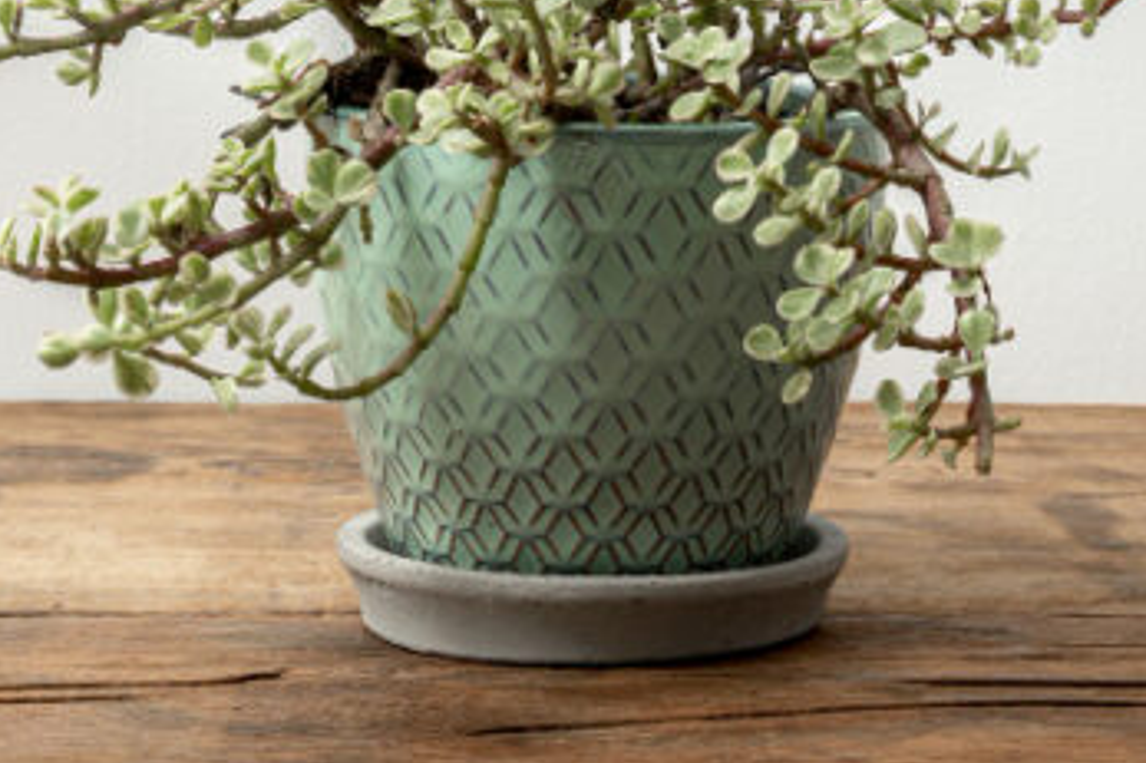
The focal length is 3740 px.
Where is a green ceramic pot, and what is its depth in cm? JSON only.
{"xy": [582, 368], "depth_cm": 104.6}
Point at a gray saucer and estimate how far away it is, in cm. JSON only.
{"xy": [589, 602], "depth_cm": 105.8}
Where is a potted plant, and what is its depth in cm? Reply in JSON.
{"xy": [516, 163], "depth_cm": 103.4}
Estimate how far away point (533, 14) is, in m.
1.021
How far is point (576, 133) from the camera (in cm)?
104.0
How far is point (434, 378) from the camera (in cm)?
105.6
